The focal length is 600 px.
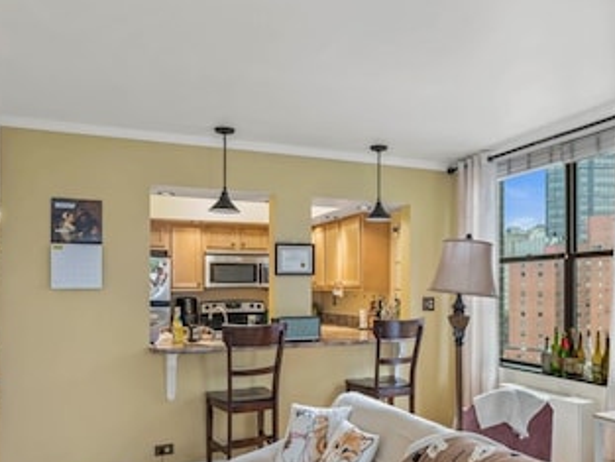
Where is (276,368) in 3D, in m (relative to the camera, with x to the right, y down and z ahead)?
(-0.21, 0.99, 4.23)

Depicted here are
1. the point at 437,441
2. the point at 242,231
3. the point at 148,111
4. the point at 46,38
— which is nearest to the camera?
the point at 437,441

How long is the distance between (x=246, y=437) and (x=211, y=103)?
249 centimetres

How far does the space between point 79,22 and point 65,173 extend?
181cm

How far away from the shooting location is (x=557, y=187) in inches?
169

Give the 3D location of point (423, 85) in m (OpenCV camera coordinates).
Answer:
(0.67, -0.80, 3.41)

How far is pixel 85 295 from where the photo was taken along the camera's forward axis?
14.5ft

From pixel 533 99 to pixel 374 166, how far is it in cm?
183

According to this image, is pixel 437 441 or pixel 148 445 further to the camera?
pixel 148 445

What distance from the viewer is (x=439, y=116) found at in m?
4.00

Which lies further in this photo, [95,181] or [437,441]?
[95,181]

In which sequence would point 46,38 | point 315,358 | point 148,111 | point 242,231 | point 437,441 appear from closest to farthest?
1. point 437,441
2. point 46,38
3. point 148,111
4. point 315,358
5. point 242,231

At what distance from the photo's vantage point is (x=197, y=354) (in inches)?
182

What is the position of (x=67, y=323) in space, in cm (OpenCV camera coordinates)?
(-162, 66, 437)

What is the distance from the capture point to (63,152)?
446 cm

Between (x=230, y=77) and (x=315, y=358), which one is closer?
(x=230, y=77)

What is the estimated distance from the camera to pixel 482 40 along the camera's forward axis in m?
2.79

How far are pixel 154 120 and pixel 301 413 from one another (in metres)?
2.26

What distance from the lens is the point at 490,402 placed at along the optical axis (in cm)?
291

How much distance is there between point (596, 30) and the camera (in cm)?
263

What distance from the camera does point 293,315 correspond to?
4890mm

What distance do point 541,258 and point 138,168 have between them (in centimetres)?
304

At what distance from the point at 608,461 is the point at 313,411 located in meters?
1.90
